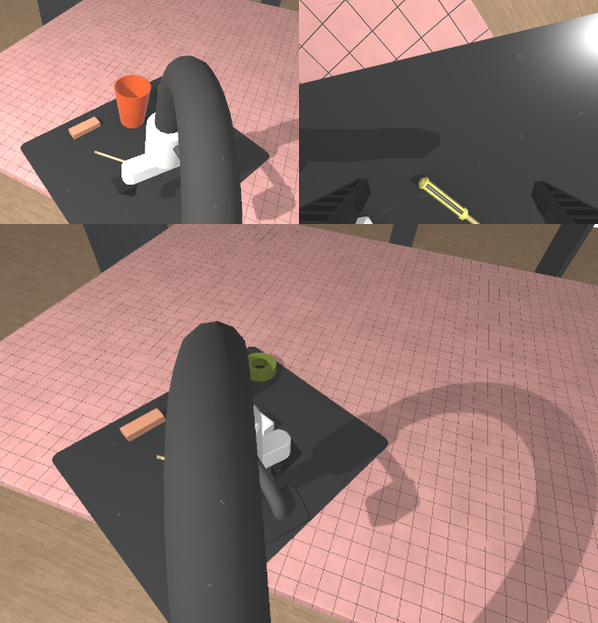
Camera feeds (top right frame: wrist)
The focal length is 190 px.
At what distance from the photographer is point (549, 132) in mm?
179

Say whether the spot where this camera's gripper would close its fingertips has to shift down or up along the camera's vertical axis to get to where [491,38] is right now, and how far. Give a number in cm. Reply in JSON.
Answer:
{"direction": "up", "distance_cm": 10.4}

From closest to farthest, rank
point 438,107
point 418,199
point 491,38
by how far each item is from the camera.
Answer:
point 491,38 → point 438,107 → point 418,199

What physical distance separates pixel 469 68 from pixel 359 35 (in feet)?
0.299

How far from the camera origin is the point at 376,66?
156 millimetres

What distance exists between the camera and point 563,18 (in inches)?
37.28

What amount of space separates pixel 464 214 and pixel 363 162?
0.402ft

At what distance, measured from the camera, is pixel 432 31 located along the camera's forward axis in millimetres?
146

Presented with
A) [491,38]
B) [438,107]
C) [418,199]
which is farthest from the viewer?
[418,199]

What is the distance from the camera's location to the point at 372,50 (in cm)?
15.2

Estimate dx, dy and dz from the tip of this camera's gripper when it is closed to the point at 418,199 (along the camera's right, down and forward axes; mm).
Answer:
(-36, 53, 98)

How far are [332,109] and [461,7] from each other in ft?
0.466

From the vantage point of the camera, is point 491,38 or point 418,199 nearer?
point 491,38

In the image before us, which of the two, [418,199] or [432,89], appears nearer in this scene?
[432,89]

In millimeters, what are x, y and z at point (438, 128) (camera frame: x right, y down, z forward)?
(-9, 16, 179)

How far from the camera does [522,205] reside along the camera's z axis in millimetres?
217

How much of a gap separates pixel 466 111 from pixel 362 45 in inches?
4.03

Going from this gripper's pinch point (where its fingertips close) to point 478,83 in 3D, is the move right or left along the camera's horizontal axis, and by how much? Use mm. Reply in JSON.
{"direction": "right", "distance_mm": 24}

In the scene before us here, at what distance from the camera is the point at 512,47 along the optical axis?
149 millimetres

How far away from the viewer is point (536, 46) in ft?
0.487

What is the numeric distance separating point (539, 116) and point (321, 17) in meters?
0.196

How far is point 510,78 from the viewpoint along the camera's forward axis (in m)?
0.159

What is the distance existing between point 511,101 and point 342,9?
0.153 metres

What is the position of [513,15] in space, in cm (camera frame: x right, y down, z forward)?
(32.7, -48.5, 94.3)

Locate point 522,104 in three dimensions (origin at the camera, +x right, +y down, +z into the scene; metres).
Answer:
(0.066, -0.007, 0.168)

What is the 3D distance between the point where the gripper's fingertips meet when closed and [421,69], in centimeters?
9.4
